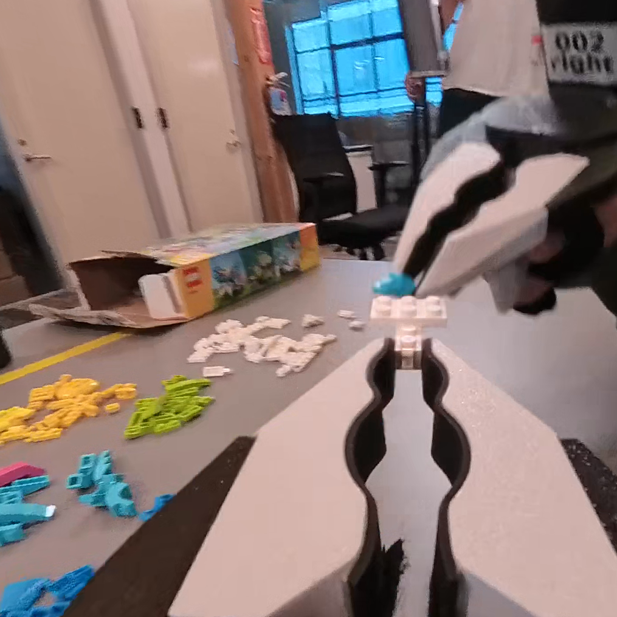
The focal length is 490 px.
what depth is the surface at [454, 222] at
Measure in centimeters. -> 21.7 cm
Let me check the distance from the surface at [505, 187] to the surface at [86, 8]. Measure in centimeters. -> 485.1 cm
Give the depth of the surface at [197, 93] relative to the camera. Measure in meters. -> 5.097 m
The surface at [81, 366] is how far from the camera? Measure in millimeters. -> 499 mm
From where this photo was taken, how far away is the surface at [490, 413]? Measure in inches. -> 3.7 in
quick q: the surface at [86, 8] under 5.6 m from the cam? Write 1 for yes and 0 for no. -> 1
